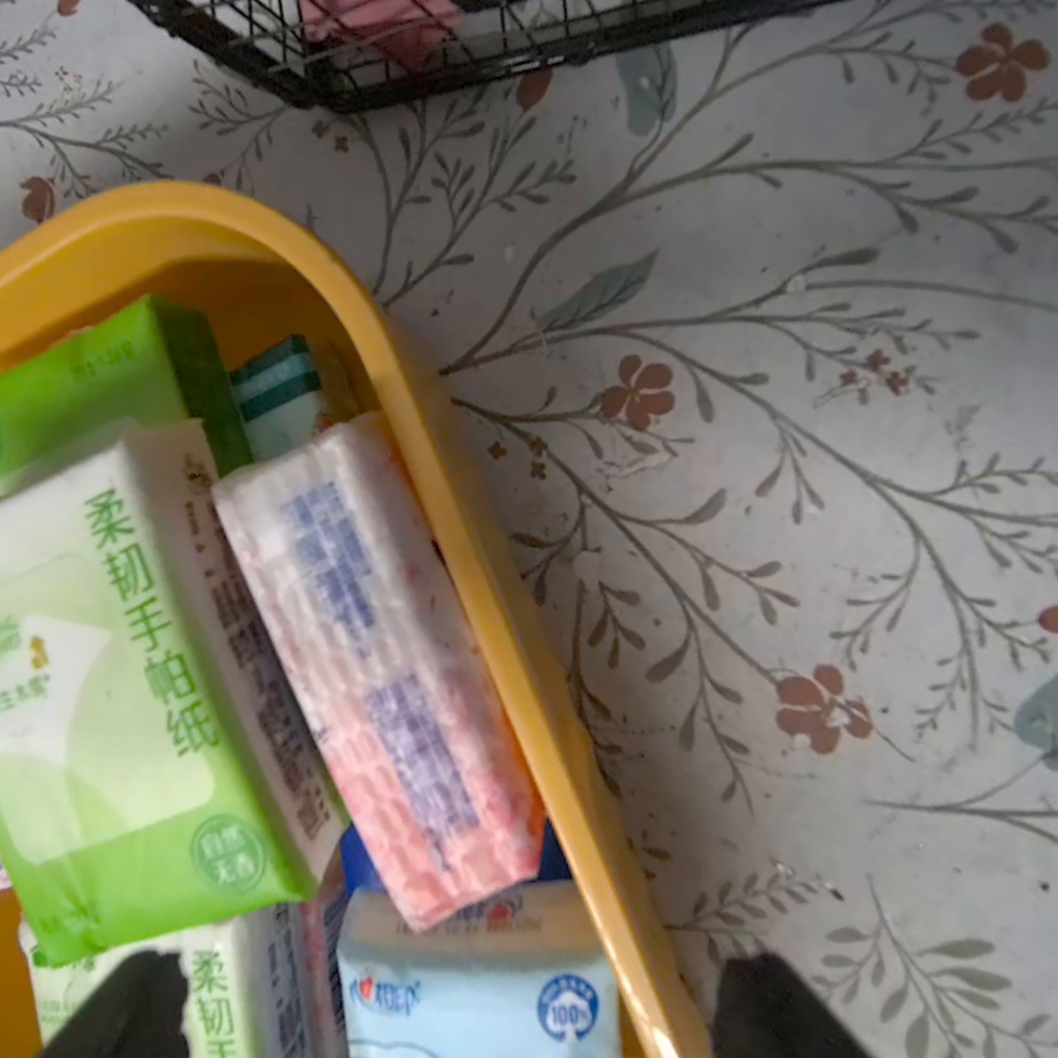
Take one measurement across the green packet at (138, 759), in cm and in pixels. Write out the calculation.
Physical size ≈ 8.1 cm
Opposite edges: (36, 484), (200, 924)
Apparent size = √((200 − 36)² + (924 − 484)²) = 470 px
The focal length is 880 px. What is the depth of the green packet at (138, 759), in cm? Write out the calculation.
Distance from the camera = focal length × physical size ÷ apparent size = 880 × 8.1 ÷ 470 = 15.2 cm
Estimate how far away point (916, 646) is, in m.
0.19
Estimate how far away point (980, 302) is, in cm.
18.1
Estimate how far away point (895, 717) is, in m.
0.19
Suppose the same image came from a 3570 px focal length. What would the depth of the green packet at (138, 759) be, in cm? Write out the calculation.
Distance from the camera = focal length × physical size ÷ apparent size = 3570 × 8.1 ÷ 470 = 61.5 cm
